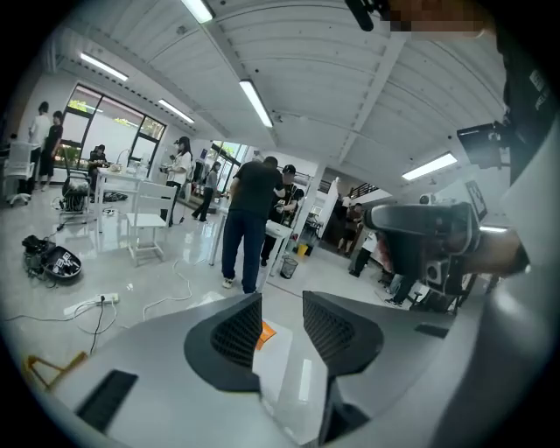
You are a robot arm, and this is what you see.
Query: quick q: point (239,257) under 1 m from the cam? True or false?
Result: False.
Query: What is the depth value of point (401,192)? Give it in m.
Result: Approximately 2.91 m.
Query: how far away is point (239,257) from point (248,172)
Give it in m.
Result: roughly 1.43 m
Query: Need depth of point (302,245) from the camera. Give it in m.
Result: Close to 3.38 m.
